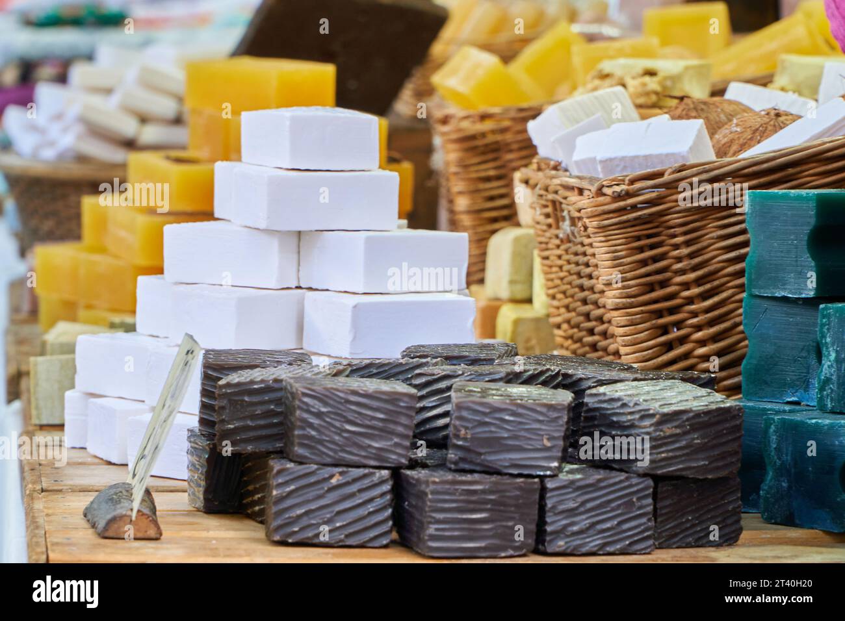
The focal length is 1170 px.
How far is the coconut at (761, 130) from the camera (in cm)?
243.9
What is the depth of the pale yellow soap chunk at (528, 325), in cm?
297.3
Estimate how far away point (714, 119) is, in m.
2.68
